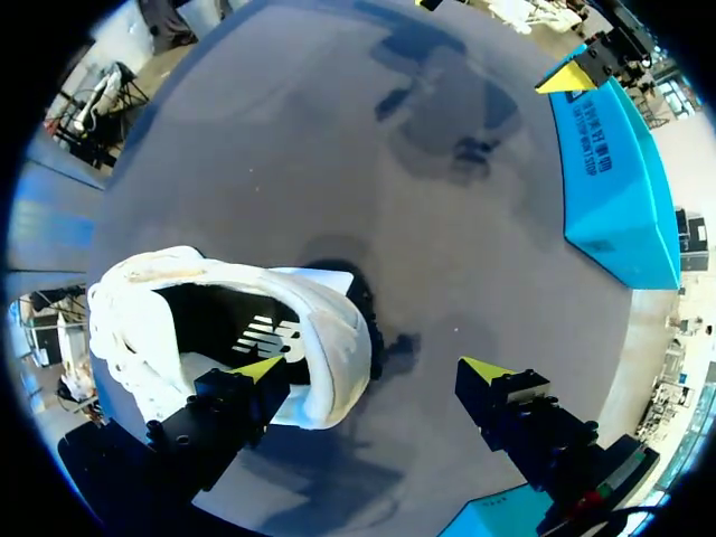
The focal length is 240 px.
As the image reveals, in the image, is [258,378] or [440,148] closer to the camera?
[258,378]

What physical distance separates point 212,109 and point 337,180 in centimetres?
19.1

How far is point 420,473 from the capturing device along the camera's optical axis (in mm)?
200

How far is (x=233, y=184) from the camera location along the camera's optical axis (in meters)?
0.178

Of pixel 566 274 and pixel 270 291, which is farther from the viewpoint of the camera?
pixel 566 274

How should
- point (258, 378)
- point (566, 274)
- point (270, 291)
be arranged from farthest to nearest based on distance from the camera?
point (566, 274)
point (270, 291)
point (258, 378)

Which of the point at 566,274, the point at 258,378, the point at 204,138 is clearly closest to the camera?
the point at 258,378

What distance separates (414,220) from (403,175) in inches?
1.75

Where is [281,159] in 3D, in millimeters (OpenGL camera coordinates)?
(-85, 106, -185)

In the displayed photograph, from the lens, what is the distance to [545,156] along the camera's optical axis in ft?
0.749

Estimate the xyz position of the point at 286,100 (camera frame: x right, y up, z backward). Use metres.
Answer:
(-0.091, 0.184, -0.184)

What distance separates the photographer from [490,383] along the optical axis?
7.2 centimetres

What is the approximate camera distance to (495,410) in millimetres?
65

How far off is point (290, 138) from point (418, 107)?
138 millimetres

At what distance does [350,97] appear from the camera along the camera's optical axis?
194 mm

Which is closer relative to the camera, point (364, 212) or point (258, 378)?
point (258, 378)

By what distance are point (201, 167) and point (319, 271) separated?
16.8 cm

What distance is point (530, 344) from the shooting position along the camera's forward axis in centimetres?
21.8

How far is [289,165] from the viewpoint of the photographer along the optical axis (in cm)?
18.6

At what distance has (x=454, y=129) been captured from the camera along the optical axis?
209 mm

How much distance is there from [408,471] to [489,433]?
0.214 meters

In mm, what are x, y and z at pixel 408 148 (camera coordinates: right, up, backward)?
(33, 122, -201)

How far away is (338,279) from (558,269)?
260 millimetres
